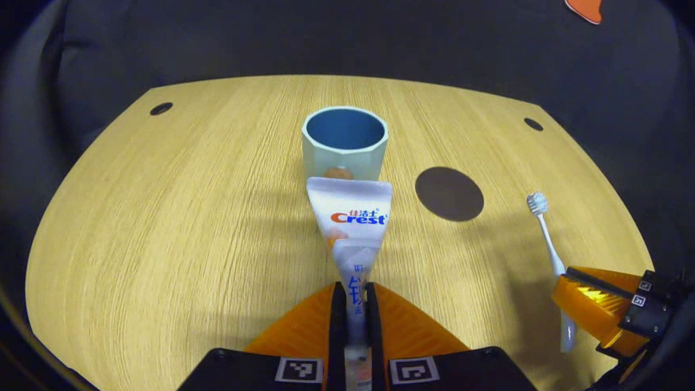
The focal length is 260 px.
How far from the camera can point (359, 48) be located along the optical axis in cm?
47.9

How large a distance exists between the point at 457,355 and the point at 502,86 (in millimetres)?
724

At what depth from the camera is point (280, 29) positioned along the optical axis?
426 millimetres

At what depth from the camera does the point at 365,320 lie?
115 millimetres

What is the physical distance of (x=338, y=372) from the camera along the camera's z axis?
0.068 m

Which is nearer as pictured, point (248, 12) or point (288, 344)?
point (288, 344)

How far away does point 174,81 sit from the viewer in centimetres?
50.3

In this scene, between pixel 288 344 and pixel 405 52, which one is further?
pixel 405 52

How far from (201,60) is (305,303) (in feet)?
2.112

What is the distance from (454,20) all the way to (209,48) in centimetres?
56.1

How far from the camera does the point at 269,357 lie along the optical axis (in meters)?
0.071

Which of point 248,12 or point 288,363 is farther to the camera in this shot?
point 248,12

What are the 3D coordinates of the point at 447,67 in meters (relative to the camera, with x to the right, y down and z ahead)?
(0.241, -0.351, 0.514)

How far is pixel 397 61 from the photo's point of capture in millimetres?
510

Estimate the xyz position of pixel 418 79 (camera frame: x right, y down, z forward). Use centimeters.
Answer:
(17.4, -32.3, 55.2)

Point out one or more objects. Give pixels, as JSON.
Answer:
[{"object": "cup", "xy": [345, 141]}, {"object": "desktop", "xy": [163, 238]}, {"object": "coaster", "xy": [448, 193]}]

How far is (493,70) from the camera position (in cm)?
50.0

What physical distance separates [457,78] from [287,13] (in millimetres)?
442
